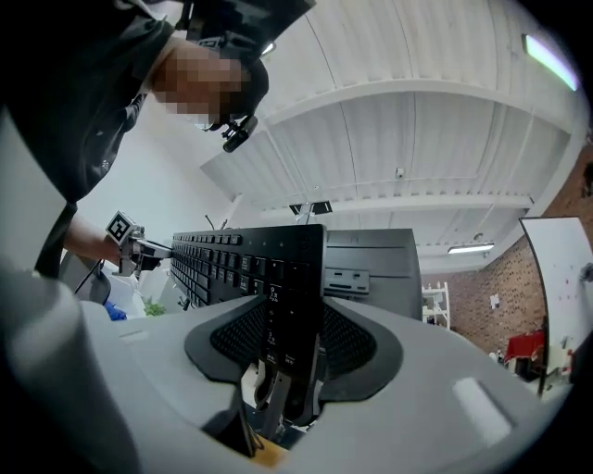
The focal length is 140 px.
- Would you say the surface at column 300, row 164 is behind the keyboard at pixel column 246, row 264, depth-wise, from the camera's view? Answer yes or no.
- Yes.
